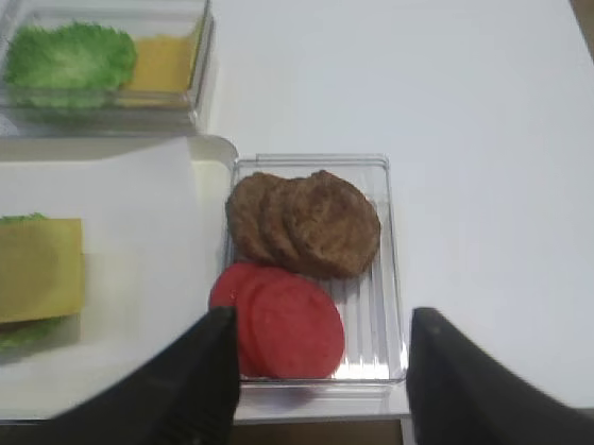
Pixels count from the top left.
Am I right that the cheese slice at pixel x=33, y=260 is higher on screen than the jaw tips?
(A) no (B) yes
B
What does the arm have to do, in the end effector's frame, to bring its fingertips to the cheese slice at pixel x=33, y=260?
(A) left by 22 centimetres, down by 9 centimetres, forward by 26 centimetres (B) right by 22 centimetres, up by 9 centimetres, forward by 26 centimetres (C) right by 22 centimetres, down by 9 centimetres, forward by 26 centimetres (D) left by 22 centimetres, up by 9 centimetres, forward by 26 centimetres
A
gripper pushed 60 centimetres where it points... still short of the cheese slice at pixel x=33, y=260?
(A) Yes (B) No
B
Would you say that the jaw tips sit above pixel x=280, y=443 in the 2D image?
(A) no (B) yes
B
